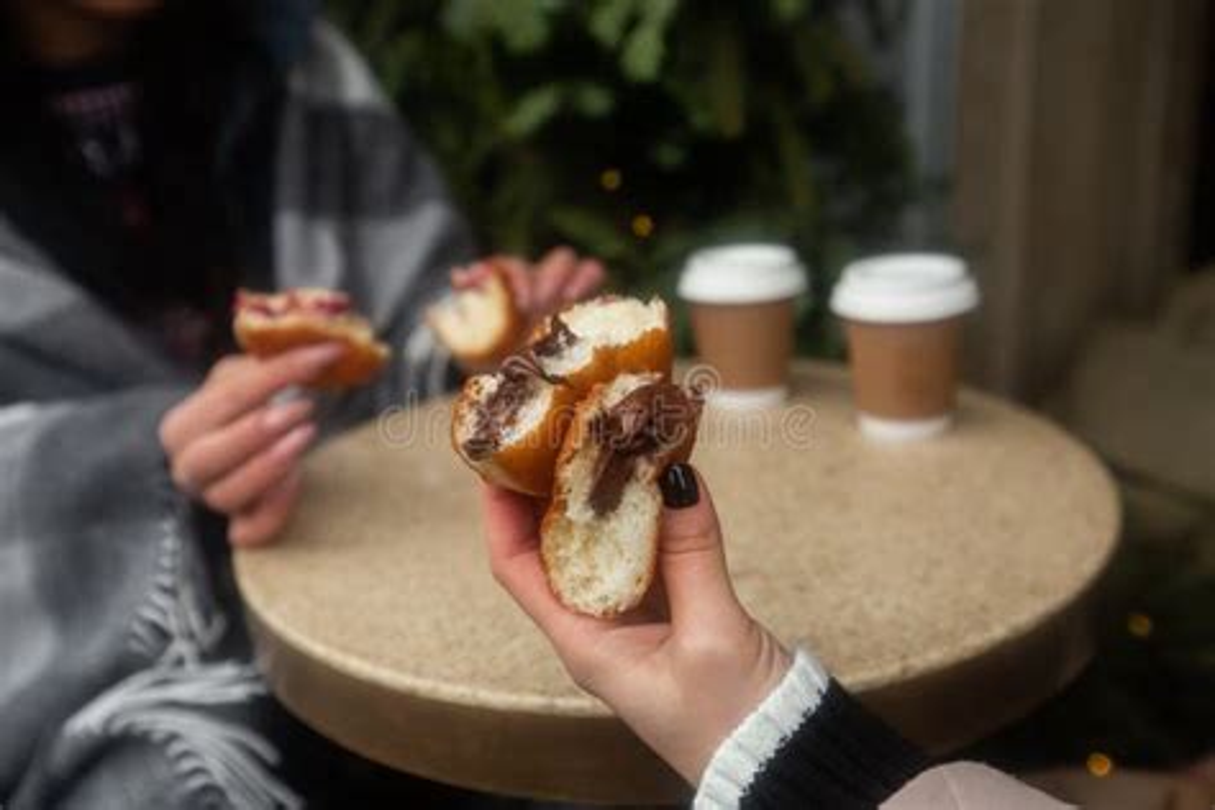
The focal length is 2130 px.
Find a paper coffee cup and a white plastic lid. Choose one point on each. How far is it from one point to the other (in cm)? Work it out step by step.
Paper coffee cup: pixel (906, 339), depth ≈ 118.4 cm
White plastic lid: pixel (906, 288), depth ≈ 117.9 cm
Gap across the image ≈ 2.8 cm
Depth gap = 118.4 − 117.9 = 0.5 cm
Total distance = √(gap across the image² + depth gap²) = √(2.8² + 0.5²) = 2.8 cm
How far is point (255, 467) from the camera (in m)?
1.113
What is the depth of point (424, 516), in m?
1.170
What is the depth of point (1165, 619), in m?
1.600
